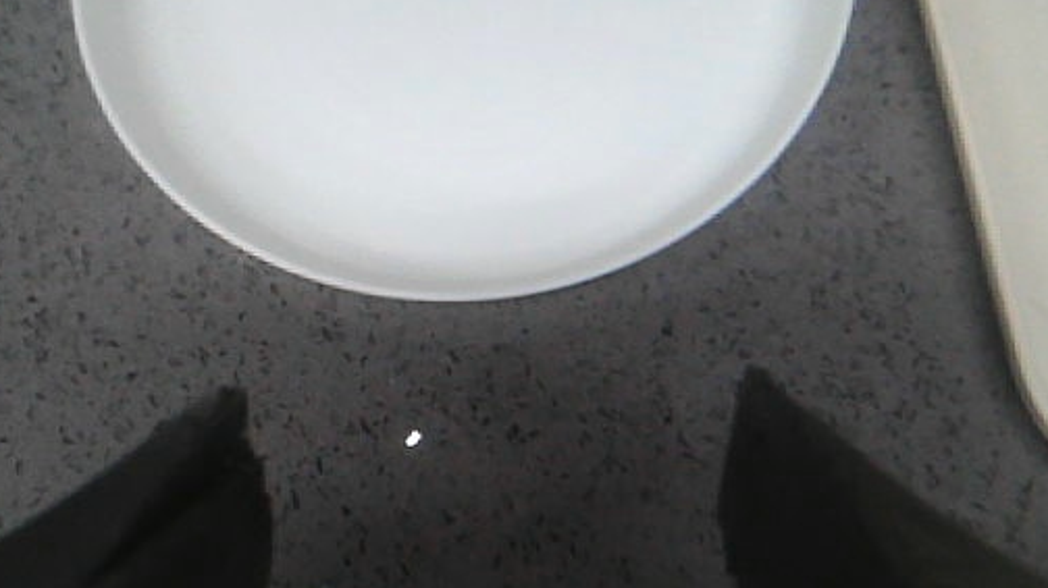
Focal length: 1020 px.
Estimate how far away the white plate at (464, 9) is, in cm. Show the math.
Physical size ~ 17.4 cm
Opposite edges: (77, 39), (843, 39)
Apparent size = 843 - 77 = 766 px
Distance = focal length * physical size / apparent size = 1020 * 17.4 / 766 = 23.2 cm
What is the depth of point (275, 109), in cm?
24.9
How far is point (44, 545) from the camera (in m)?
0.080
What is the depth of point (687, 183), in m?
0.230
